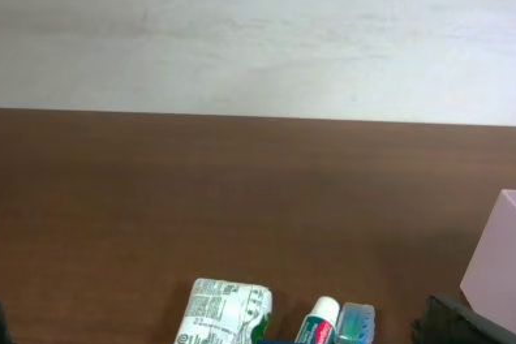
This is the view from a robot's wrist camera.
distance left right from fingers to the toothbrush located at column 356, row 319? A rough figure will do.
Best guess: 10 cm to the right.
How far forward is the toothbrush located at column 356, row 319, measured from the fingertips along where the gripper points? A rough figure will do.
14 cm or so.
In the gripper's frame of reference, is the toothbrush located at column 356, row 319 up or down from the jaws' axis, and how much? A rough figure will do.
The gripper should go 15 cm down.
